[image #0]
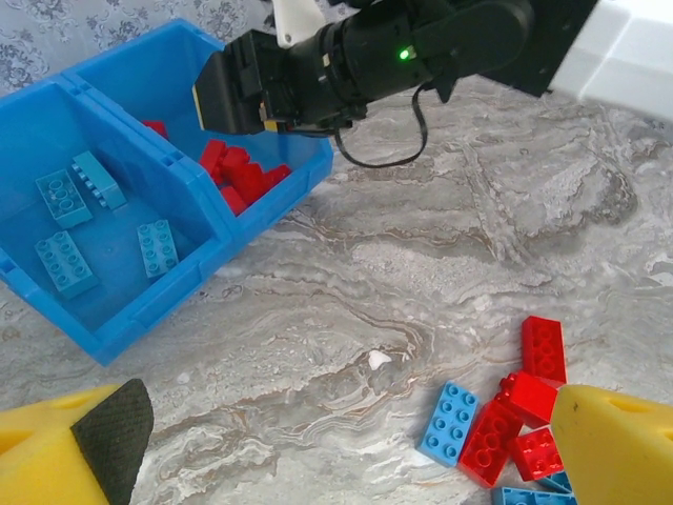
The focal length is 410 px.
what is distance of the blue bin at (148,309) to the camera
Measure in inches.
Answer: Approx. 13.8 inches.
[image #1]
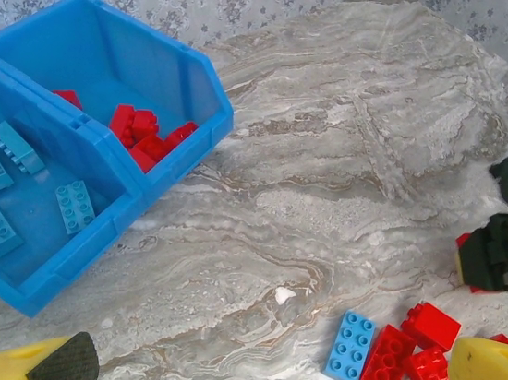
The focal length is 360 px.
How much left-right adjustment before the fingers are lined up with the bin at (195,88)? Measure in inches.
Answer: 3.5 inches to the left.
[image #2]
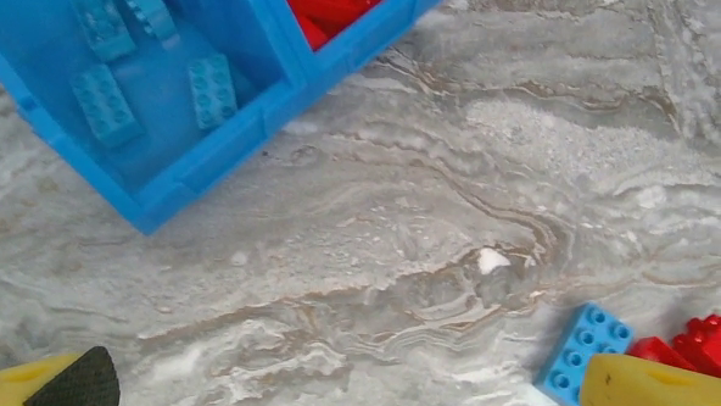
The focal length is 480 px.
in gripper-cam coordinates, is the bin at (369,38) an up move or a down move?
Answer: Up.
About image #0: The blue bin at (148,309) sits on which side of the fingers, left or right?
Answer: Left.
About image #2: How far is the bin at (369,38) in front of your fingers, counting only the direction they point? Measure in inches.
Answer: Approx. 12.0 inches.
